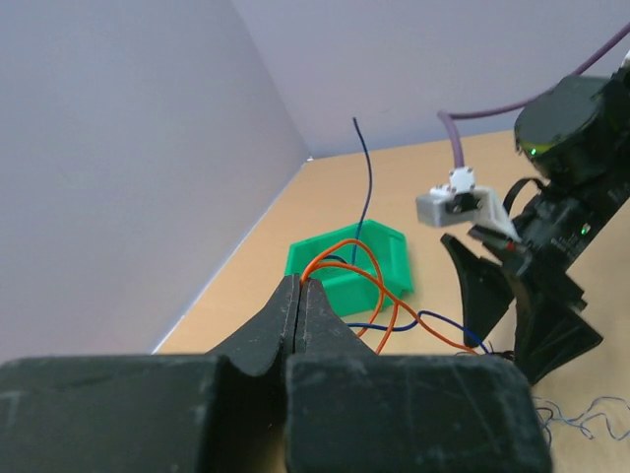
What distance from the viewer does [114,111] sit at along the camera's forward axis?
65.9 cm

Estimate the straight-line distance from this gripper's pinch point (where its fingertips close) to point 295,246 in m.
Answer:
0.477

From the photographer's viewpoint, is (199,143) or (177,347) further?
(199,143)

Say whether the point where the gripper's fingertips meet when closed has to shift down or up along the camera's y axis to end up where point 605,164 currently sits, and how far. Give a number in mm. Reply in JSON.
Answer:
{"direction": "up", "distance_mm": 73}

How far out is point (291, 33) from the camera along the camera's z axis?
84.6cm

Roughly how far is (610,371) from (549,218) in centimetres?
18.8

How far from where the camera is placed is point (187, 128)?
0.770 metres

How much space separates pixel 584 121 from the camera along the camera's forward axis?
0.256m

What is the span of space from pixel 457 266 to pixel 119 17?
69.2cm

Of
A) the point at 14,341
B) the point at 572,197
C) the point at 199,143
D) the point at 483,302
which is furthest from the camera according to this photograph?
the point at 199,143

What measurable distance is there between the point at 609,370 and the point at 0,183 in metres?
0.781

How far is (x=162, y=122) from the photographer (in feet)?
2.394

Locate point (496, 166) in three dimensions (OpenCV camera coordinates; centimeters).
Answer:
(31.9, -13.5, 68.3)

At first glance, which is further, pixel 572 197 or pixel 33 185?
pixel 33 185

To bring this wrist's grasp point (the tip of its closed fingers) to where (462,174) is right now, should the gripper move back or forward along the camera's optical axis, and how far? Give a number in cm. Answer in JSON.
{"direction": "forward", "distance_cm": 15.5}

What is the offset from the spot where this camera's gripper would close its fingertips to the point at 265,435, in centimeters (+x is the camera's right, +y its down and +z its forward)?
(-0.3, 1.6, -8.6)

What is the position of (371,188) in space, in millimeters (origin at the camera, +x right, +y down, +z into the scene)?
(112, -111, 803)

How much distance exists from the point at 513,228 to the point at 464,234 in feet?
0.992

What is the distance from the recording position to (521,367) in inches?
12.28

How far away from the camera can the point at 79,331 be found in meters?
0.624

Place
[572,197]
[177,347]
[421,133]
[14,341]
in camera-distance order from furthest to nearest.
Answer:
[421,133] > [177,347] > [14,341] > [572,197]

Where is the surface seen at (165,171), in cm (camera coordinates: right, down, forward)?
(-29.2, -13.4, 73.6)

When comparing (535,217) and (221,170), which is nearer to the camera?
(535,217)

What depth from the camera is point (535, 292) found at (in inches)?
11.12

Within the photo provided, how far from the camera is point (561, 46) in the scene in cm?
63.4

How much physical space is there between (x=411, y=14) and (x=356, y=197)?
355 mm

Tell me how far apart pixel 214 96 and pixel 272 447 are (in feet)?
2.807
